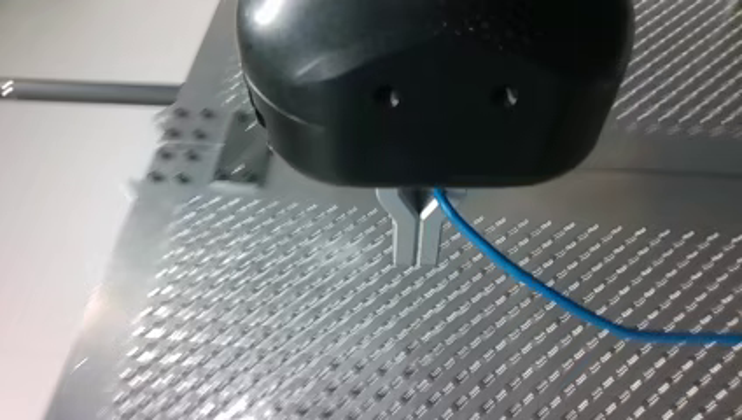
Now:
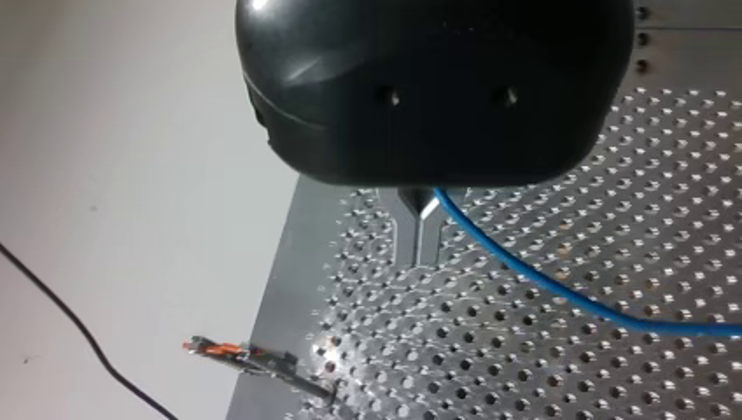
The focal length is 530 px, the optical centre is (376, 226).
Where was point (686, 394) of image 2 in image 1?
out of view
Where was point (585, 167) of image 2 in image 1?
[359, 287]
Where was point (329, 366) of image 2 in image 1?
out of view
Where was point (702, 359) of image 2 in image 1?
out of view
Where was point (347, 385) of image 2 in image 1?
out of view
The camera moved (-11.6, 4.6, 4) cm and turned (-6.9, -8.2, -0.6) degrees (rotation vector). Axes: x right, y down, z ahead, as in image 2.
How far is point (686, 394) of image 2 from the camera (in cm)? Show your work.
Match in image 1: out of view, so can't triangulate
Depth ≈ 34.6 cm
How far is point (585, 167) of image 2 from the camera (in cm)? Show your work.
Match in image 1: (359, 287)
Lens distortion: small
With the camera's turn undone = (359, 287) rotated by (6.9, 8.2, 0.6) degrees = (435, 223)
Shift in x = 435 - 585 = -150 px
Pixels from centre = 435 - 376 = 59 px
Depth = (focal length · move right - pixels from centre · move ahead) / shift = (530 · (-11.6) - 59 · 4) / (-150) = (-6148 - 236) / (-150) = -6384 / (-150) = 42.6 cm
